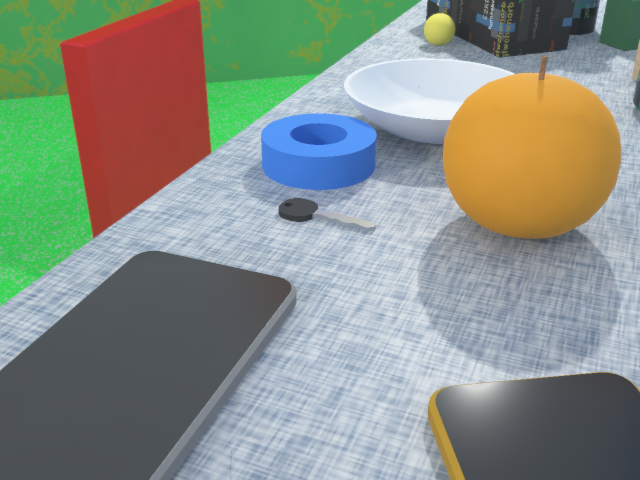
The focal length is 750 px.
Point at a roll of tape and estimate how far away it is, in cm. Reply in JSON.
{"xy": [318, 160], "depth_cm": 38.8}
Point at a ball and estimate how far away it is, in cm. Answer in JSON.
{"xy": [439, 29], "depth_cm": 62.1}
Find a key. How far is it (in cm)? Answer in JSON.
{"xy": [312, 211], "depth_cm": 36.9}
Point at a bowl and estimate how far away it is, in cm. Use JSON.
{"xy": [417, 94], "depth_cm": 50.4}
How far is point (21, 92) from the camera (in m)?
3.051
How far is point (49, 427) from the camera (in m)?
0.233
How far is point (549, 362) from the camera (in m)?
0.274
